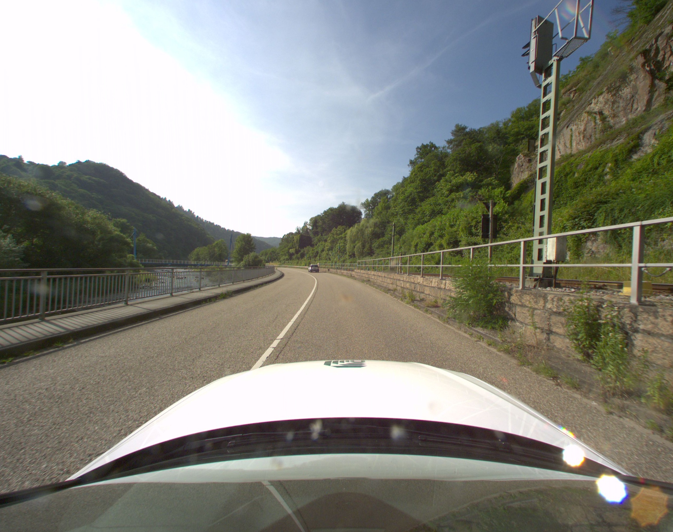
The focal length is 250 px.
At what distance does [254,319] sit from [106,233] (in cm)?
6927

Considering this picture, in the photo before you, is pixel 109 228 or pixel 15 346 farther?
pixel 109 228

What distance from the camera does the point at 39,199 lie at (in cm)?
3776

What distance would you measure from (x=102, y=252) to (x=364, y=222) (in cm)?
5937

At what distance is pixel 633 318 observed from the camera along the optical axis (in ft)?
10.3

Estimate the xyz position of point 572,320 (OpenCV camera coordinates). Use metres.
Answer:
(3.34, 0.79, 3.64)

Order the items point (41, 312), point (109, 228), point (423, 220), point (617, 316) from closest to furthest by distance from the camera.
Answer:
point (617, 316), point (41, 312), point (423, 220), point (109, 228)

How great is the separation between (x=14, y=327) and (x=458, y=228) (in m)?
30.8

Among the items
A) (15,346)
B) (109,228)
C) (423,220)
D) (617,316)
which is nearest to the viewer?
(617,316)

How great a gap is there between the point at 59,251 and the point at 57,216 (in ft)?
41.8

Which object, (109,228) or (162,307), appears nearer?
(162,307)

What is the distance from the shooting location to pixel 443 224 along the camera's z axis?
102 ft

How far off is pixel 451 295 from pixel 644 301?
3.54m

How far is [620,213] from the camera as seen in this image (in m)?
11.1

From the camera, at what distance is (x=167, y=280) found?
34.8ft

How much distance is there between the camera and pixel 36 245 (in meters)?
42.3

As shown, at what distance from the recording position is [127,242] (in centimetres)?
5420

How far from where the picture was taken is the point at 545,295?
4448 millimetres

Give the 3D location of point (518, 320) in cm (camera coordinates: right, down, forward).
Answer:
(351, 110, 498)

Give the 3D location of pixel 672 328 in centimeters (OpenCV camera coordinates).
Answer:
(365, 69, 277)

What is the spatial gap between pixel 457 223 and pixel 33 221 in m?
63.6

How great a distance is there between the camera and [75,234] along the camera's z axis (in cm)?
4226

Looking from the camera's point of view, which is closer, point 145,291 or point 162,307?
point 162,307
